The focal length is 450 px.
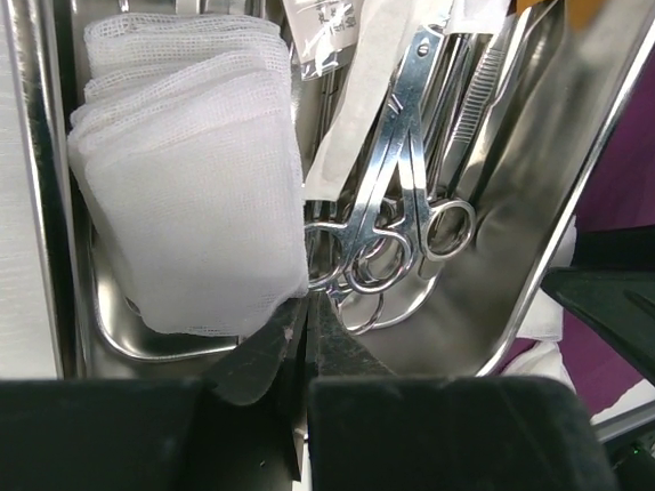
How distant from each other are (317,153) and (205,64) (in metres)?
0.047

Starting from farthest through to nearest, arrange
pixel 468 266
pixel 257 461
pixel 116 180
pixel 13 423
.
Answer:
pixel 468 266
pixel 116 180
pixel 257 461
pixel 13 423

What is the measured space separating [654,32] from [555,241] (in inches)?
2.69

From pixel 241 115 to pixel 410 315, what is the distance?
0.458ft

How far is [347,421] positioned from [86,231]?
116 mm

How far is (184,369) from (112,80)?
0.353 ft

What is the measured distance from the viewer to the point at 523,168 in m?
0.167

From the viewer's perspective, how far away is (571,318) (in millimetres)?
288

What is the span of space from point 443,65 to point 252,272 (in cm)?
9.0

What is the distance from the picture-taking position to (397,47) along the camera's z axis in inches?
5.02

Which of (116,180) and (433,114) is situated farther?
(433,114)

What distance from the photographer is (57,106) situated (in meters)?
0.078

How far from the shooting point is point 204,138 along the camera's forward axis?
9.8 cm

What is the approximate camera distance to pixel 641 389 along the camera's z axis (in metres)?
0.444

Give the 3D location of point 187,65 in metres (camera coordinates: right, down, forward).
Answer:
(-0.032, -0.041, 0.101)

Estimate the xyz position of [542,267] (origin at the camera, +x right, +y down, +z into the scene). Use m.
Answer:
(0.079, 0.008, 0.164)

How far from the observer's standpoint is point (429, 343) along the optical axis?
0.198 m

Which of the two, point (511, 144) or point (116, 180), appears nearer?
point (116, 180)

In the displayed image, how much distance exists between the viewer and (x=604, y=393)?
0.383 m

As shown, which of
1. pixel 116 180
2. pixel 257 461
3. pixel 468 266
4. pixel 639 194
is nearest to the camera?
pixel 257 461

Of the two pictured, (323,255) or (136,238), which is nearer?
(136,238)

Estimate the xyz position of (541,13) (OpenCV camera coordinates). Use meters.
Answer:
(0.071, -0.078, 0.148)

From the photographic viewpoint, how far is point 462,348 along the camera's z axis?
0.191m
